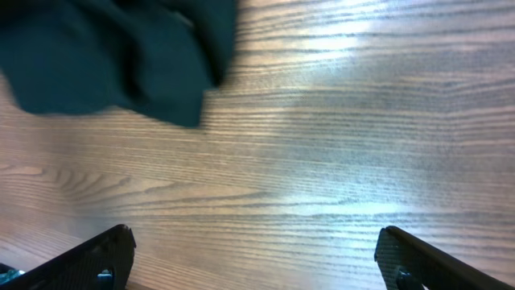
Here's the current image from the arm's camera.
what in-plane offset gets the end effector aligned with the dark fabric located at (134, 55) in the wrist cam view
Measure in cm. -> Move 10.8 centimeters to the left and 4.7 centimeters up.
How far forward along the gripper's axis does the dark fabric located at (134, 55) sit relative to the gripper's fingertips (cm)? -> I'd say 17.1 centimeters.
